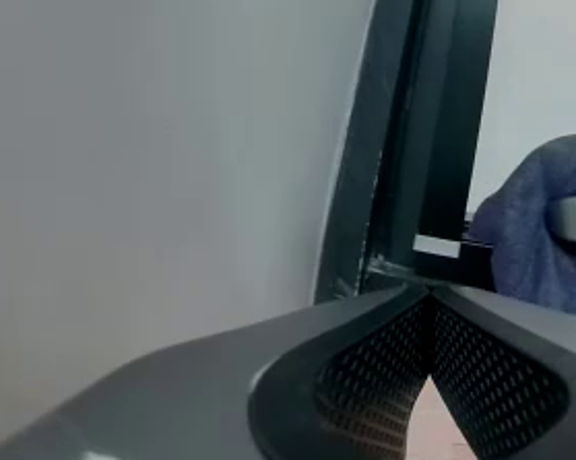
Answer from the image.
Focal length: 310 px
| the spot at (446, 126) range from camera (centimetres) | 19.1 |
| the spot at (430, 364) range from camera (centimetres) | 10.7 |
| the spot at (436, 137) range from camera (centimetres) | 19.6 |
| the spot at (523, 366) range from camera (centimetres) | 6.2 |
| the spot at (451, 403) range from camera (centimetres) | 9.8 |
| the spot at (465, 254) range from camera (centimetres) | 20.2 |
